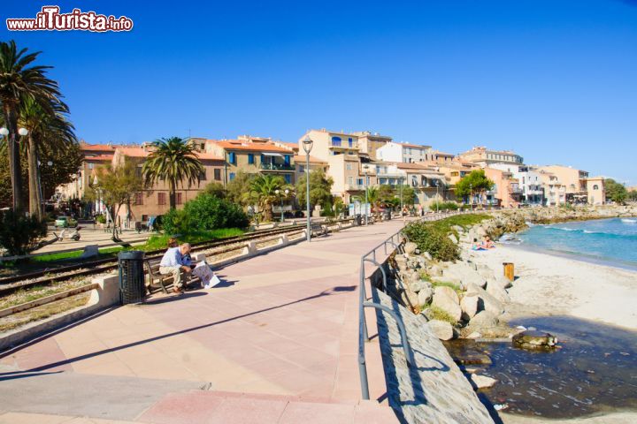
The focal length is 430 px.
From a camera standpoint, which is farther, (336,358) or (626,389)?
(626,389)

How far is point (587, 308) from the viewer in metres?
16.7

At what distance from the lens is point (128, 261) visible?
842 centimetres

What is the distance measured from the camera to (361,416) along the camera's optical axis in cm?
382

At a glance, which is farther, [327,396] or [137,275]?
[137,275]

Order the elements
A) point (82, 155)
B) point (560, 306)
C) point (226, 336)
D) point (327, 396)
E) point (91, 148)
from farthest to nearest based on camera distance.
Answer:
point (91, 148) → point (82, 155) → point (560, 306) → point (226, 336) → point (327, 396)

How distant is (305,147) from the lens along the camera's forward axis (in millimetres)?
20438

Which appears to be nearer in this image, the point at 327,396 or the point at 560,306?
the point at 327,396

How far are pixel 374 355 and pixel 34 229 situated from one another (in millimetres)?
17297

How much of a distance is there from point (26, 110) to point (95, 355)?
26.0 m

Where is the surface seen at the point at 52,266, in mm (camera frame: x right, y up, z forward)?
(-10281, -2104, 16484)

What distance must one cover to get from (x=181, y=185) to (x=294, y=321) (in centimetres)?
4583

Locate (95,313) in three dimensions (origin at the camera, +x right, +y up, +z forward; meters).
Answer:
(-4.22, -1.92, 8.08)

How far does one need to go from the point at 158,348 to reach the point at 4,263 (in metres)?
14.4

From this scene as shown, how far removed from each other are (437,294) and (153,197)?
41.7 meters

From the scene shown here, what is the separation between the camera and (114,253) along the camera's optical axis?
19859mm

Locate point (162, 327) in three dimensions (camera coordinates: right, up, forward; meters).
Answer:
(-2.63, -1.95, 7.18)

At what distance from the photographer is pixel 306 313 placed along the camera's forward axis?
26.2 feet

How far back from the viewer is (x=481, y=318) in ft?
43.0

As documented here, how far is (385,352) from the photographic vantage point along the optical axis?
6418 mm

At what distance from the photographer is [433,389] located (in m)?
6.23

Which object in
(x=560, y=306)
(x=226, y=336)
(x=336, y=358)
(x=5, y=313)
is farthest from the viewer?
(x=560, y=306)

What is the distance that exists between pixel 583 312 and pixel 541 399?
364 inches
